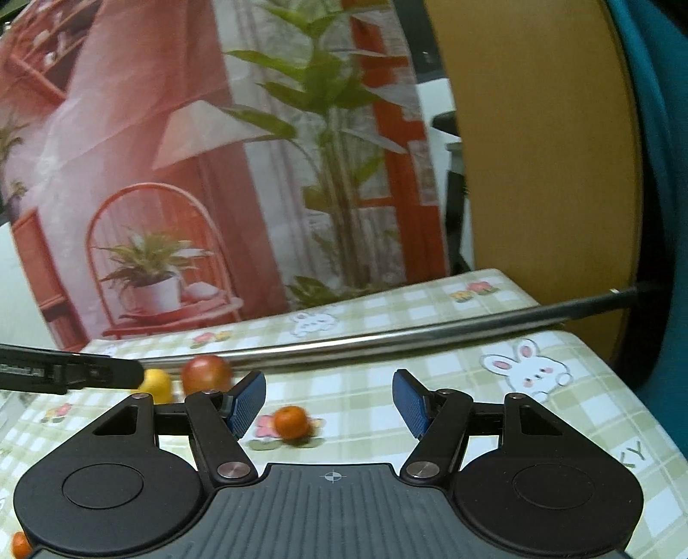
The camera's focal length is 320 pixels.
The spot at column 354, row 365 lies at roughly 371 millimeters from the camera.
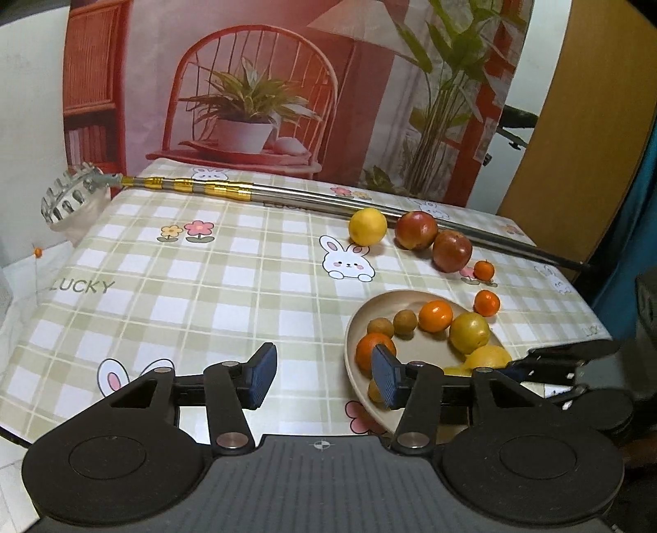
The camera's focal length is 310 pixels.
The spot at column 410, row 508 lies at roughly 41 millimeters from the camera.
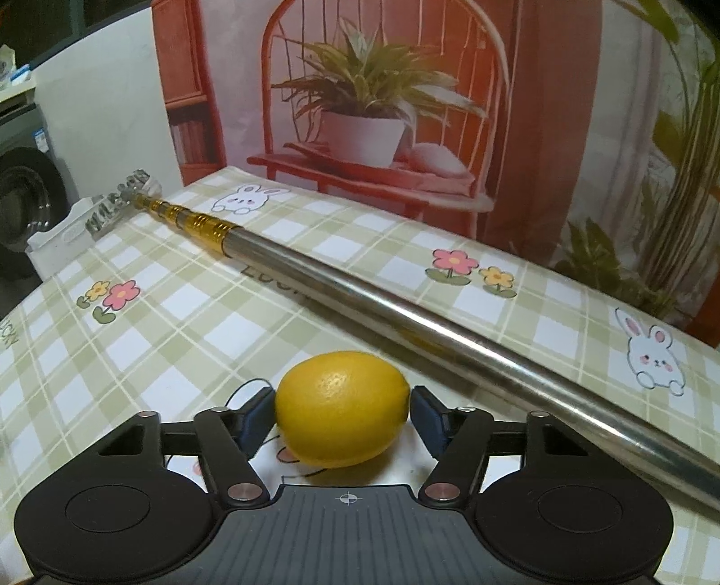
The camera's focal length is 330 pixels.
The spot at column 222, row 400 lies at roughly 188 millimeters from the camera.
